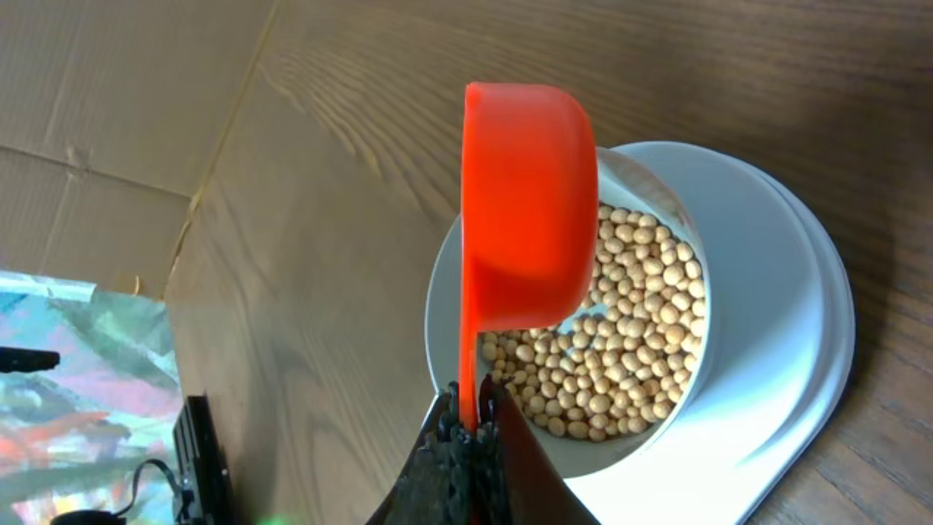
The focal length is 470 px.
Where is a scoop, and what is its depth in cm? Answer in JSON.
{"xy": [529, 201], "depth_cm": 9.7}
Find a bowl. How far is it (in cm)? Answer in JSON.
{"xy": [580, 458], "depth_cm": 16.6}
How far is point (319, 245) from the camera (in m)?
0.479
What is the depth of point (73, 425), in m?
0.935
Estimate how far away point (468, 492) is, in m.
0.064
